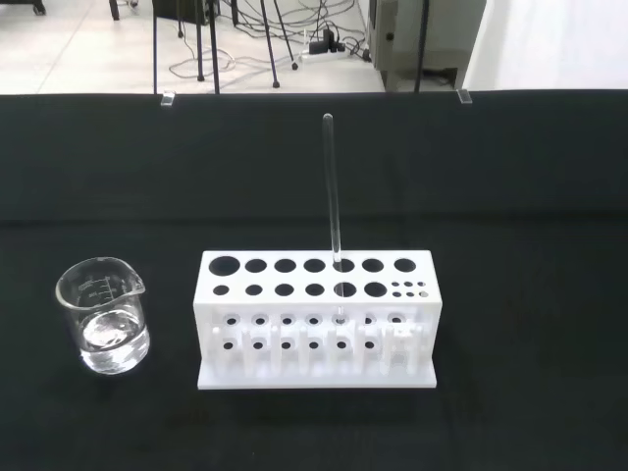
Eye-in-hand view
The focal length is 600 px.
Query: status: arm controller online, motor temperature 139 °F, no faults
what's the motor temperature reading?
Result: the motor temperature is 139 °F.
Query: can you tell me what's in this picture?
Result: a white test tube rack with a clear glass rod standing in it sits on a black surface, next to a glass beaker with some clear liquid, with cables and thin legs on the floor behind.
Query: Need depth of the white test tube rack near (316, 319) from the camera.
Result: 0.577 m.
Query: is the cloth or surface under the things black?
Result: yes, it's black
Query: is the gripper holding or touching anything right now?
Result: no gripper is visible here, and nothing is being held.
